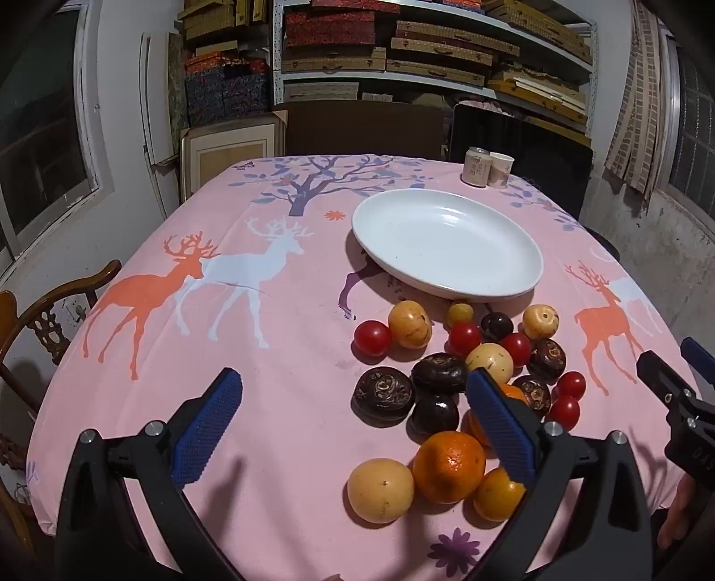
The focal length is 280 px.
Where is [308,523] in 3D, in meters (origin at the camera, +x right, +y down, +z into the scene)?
(-0.027, 0.139, 0.122)

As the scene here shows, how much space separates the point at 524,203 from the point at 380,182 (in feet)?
1.14

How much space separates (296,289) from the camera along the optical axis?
285mm

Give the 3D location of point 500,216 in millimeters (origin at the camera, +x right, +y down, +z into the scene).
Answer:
(235, -125, 382)

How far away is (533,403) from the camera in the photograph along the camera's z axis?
6.57 inches

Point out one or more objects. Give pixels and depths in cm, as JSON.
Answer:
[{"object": "fruit", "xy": [451, 376], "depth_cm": 18.9}, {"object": "empty plate", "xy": [446, 244], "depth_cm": 35.7}]

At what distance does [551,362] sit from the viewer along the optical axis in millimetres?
196

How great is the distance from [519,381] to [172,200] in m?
1.80

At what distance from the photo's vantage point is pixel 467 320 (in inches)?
9.32

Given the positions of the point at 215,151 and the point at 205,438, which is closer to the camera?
the point at 205,438

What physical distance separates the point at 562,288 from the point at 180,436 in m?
0.43

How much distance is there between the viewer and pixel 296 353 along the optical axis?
225 mm

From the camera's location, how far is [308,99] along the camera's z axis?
119.1cm

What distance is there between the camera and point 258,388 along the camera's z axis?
0.20 m

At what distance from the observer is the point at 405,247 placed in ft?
1.12

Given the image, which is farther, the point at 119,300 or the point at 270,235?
the point at 270,235

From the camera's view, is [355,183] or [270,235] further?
[355,183]

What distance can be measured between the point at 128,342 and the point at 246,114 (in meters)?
1.56
